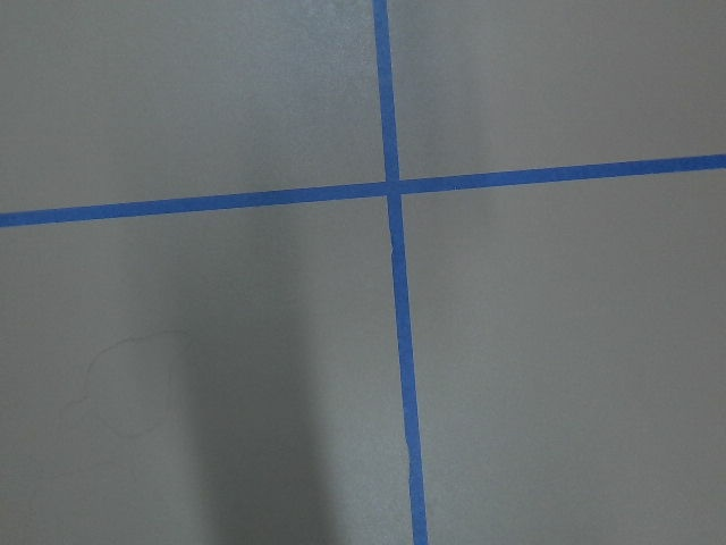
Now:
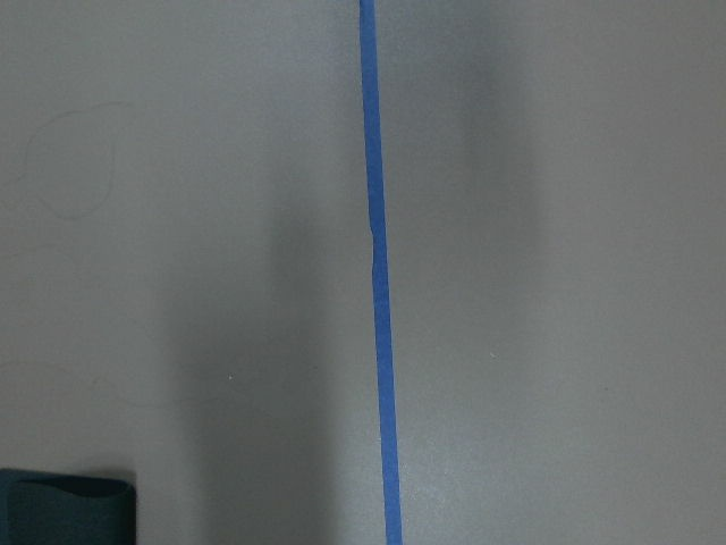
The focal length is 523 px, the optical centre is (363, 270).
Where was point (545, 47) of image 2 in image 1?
[554, 281]
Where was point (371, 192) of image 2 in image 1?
[406, 410]
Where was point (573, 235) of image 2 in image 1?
[584, 445]
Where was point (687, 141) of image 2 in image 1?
[678, 361]
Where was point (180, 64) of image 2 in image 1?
[229, 296]
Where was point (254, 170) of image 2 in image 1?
[299, 392]
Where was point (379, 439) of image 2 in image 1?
out of view
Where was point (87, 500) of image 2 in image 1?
out of view
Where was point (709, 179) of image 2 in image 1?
[698, 394]
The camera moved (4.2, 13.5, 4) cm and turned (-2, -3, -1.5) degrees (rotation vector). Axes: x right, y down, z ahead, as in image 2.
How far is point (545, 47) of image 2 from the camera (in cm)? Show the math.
In image 1: (554, 281)
Lens distortion: small
Corrected for the turn = (554, 281) rotated by (2, 3, 1.5) degrees = (585, 268)
Shift in y = 268 - 47 = 221 px
Pixels from centre = 268 - 270 = -2 px
Depth = (focal length * move down - pixels from centre * move ahead) / shift = (523 * 13.5 - (-2) * 4) / 221 = (7060.5 - (-8)) / 221 = 7068.5 / 221 = 32.0 cm
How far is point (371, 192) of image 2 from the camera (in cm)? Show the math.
In image 1: (406, 410)
Lens distortion: small
Corrected for the turn = (406, 410) rotated by (2, 3, 1.5) degrees = (430, 393)
Shift in y = 393 - 192 = 201 px
Pixels from centre = 393 - 270 = 123 px
Depth = (focal length * move down - pixels from centre * move ahead) / shift = (523 * 13.5 - 123 * 4) / 201 = (7060.5 - 492) / 201 = 6568.5 / 201 = 32.7 cm
